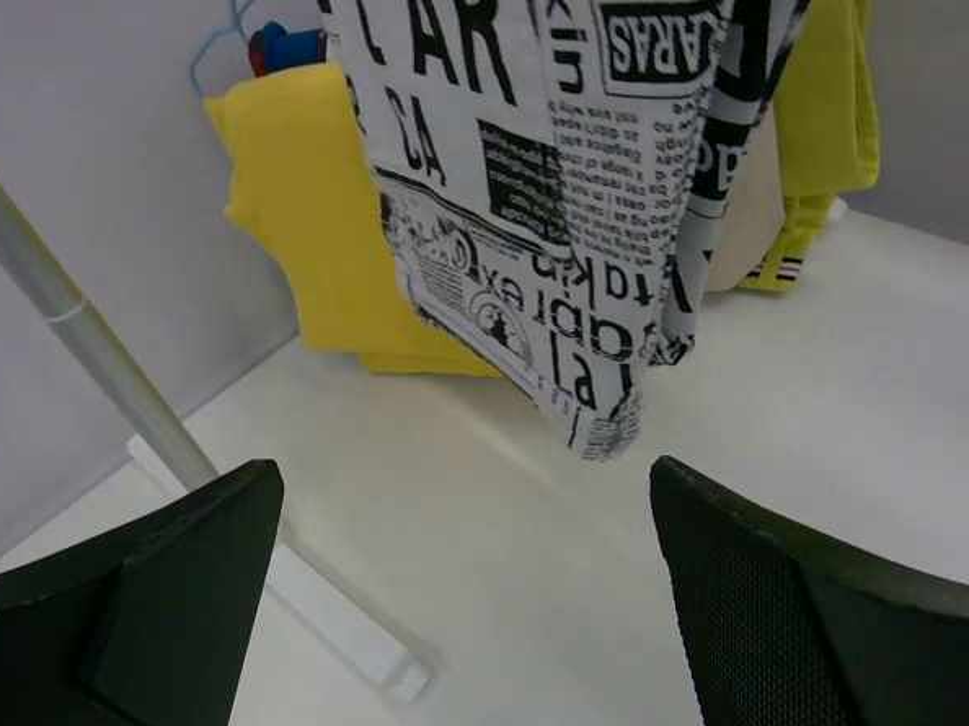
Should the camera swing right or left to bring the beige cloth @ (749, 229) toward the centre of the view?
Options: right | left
right
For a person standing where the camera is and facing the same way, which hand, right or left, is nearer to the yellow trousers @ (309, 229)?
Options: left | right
left
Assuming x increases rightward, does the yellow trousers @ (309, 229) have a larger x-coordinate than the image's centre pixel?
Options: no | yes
no
